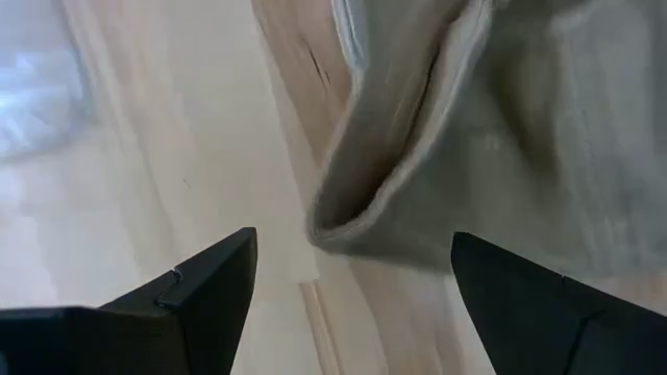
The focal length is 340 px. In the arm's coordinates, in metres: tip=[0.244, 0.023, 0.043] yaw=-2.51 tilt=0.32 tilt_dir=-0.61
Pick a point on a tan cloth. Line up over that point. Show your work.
Tan cloth: pixel (501, 142)
Spot straight below the gripper: (369, 226)
Error right in the image ≈ 0.057 m
Error up in the image ≈ 0.037 m
Image right, in the arm's axes = (cos(yaw), sin(yaw)) = (cos(-2.51), sin(-2.51)) = (-0.807, -0.590)
Image up, in the arm's axes = (-sin(yaw), cos(yaw)) = (0.590, -0.807)
Move = error right × image right + error up × image up = 0.057 × (-0.807, -0.590) + 0.037 × (0.590, -0.807) = (-0.024, -0.063) m
New position = tip + move = (0.244, 0.023) + (-0.024, -0.063) = (0.220, -0.040) m
Length of the move = √((-0.024)² + (-0.063)²) = 0.067 m
Lined up before the move (within 0.02 m)? 0.067 ≥ 0.02, so no
